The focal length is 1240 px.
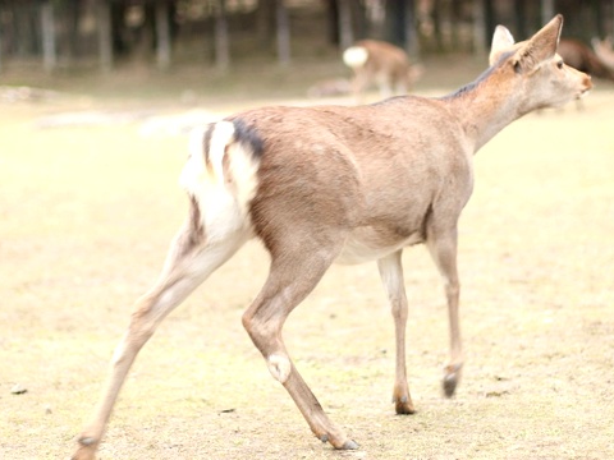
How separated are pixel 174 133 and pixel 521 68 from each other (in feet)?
44.8

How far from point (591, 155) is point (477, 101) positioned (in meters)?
9.23

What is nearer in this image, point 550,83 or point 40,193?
point 550,83

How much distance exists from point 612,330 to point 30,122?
1795 cm

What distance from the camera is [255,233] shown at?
4.85m

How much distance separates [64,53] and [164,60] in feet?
10.3

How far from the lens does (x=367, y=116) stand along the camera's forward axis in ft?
17.5

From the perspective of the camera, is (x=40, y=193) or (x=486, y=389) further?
(x=40, y=193)

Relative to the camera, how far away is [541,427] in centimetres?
507

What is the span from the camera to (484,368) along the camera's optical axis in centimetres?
617

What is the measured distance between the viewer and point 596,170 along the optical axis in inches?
522

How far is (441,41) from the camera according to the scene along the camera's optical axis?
1243 inches

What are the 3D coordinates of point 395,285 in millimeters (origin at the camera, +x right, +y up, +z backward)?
(399, -250, -5556)

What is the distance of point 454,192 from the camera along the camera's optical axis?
5.39 meters

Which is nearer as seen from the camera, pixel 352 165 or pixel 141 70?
pixel 352 165

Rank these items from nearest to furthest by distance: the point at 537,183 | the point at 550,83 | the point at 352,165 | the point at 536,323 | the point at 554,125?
the point at 352,165, the point at 550,83, the point at 536,323, the point at 537,183, the point at 554,125

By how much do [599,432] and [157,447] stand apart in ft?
5.82

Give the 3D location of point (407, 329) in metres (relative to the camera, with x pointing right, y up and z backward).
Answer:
(0.58, -0.57, -7.12)

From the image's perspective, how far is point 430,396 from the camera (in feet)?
18.8

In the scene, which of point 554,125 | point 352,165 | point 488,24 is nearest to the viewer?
point 352,165

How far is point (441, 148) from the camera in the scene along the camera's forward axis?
5414 millimetres

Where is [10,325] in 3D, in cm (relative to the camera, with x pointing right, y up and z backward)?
(-181, -58, -755)

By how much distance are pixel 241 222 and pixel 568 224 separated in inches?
235
